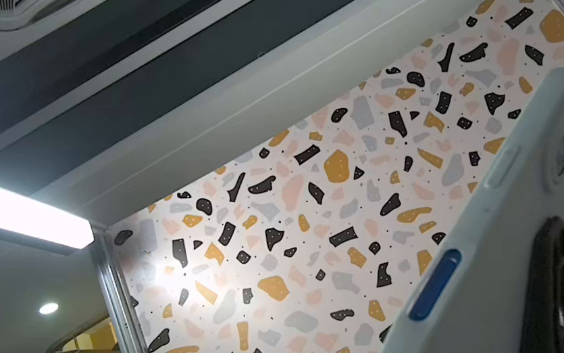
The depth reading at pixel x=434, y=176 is 83.8 cm.
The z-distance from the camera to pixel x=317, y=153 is 93.6 cm.
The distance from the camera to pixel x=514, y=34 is 85.7 cm.
